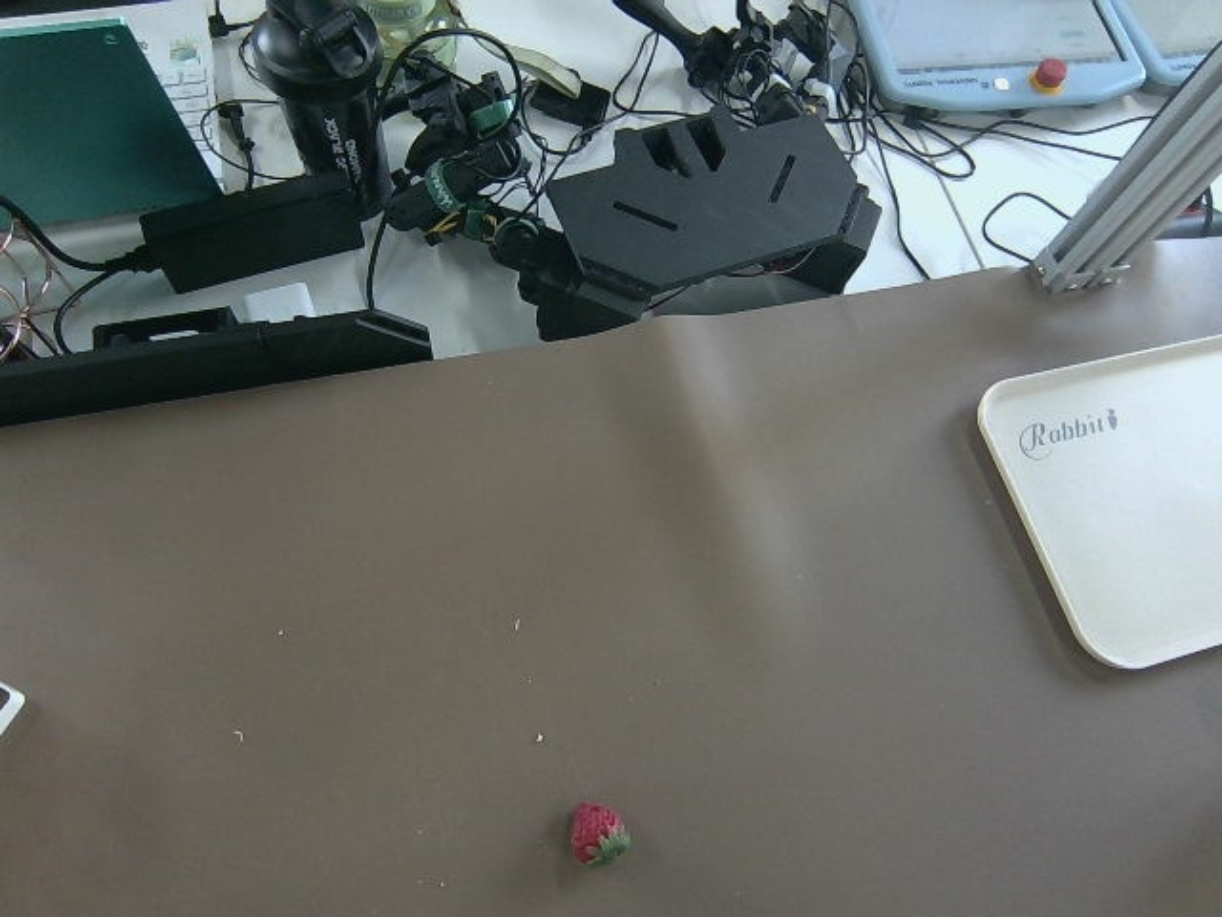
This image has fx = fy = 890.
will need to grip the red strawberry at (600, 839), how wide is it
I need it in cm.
3.3
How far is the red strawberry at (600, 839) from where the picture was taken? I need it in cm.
49.6
